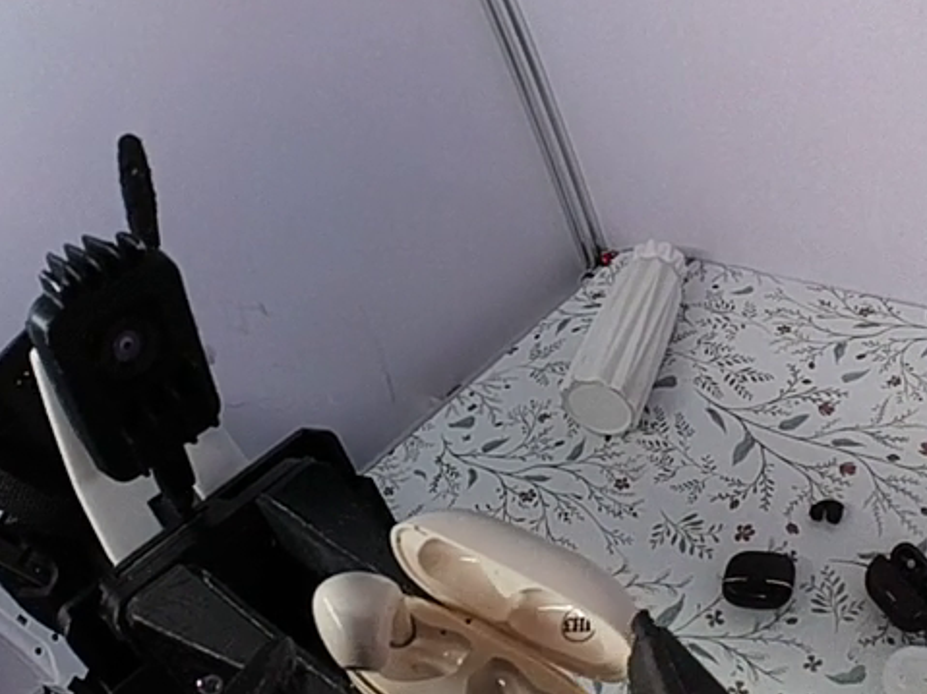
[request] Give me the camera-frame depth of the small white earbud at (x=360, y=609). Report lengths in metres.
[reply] Around 0.101 metres.
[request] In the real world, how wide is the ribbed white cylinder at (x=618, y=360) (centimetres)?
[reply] My estimate is 7.8 centimetres.
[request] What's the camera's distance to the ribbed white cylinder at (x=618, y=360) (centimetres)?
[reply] Estimated at 60.0 centimetres.
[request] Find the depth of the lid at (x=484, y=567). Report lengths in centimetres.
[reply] Estimated at 11.1 centimetres.
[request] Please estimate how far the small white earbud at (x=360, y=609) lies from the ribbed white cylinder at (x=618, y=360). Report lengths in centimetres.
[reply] Close to 52.5 centimetres.
